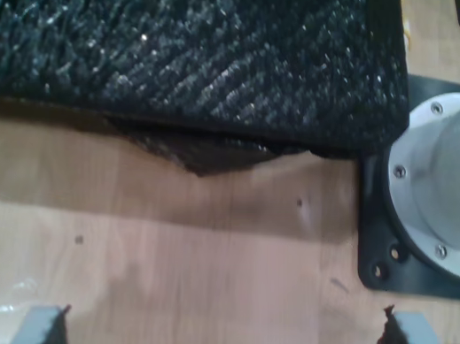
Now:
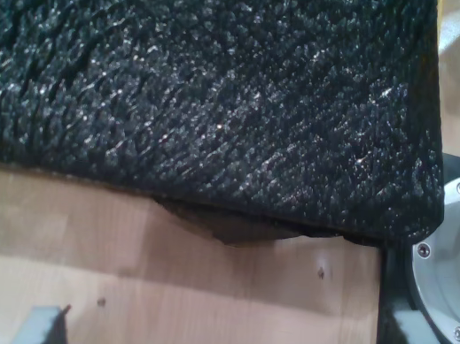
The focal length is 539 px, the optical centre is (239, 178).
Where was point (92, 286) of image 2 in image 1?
[68, 225]
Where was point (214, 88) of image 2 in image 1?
[163, 2]
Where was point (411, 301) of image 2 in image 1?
[390, 223]
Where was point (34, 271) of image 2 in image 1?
[8, 214]
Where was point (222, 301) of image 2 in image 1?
[201, 233]
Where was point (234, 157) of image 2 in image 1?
[189, 71]
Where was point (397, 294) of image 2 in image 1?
[376, 220]
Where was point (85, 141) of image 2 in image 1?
[35, 62]
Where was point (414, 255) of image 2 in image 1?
[390, 177]
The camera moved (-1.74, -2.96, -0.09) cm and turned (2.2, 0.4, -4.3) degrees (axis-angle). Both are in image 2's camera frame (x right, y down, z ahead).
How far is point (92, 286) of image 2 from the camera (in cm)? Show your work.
In image 1: (68, 225)
Lens distortion: small
Without the rotation = (68, 225) rotated by (-2.2, -0.4, 4.3) degrees = (59, 233)
Disparity in y = 233 − 286 = -53 px
Pixels from centre = 233 − 178 = 55 px
Depth = (focal length × move down − pixels from centre × move ahead) / disparity = (539 × (-2.96) − 55 × (-0.09)) / (-53) = (-1595.44 − (-4.95)) / (-53) = -1590.49 / (-53) = 30.0 cm
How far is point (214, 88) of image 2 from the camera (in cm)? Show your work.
In image 1: (163, 2)
Lens distortion: small
Without the rotation = (163, 2) rotated by (-2.2, -0.4, 4.3) degrees = (173, 19)
Disparity in y = 19 − 88 = -69 px
Pixels from centre = 19 − 178 = -159 px
Depth = (focal length × move down − pixels from centre × move ahead) / disparity = (539 × (-2.96) − (-159) × (-0.09)) / (-69) = (-1595.44 − 14.31) / (-69) = -1609.75 / (-69) = 23.3 cm
